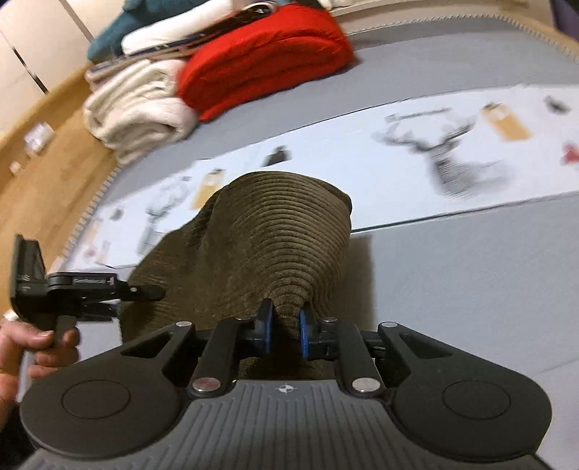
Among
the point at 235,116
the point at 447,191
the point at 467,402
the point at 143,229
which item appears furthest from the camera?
the point at 235,116

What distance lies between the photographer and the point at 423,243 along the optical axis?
28.5 centimetres

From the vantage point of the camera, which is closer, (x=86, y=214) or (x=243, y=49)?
(x=243, y=49)

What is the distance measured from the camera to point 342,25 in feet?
3.063

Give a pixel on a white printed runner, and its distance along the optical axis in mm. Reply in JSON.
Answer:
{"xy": [416, 156], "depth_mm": 368}

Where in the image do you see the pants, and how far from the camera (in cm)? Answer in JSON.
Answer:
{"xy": [282, 246], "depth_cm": 15.4}

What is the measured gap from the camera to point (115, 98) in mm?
857

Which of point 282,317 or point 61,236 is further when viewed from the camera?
point 61,236

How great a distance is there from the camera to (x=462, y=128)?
35.6cm

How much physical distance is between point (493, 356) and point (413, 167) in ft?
0.916

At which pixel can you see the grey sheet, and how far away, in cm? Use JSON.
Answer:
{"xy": [470, 289], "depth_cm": 22.8}

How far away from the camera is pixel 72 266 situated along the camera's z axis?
765 mm

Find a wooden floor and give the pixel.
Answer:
[40, 188]

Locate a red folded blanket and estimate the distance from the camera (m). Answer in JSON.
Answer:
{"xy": [264, 58], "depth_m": 0.672}

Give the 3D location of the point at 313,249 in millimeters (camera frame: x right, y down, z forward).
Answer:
(15, 4, 153)

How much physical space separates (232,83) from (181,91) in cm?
18.3

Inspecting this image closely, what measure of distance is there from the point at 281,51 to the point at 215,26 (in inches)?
11.42

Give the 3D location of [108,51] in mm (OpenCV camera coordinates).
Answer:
(-811, -866, 797)

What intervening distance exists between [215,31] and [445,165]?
84.8 cm

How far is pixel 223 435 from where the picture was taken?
0.041 meters

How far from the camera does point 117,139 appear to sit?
0.986 metres

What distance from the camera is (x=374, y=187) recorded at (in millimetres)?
371
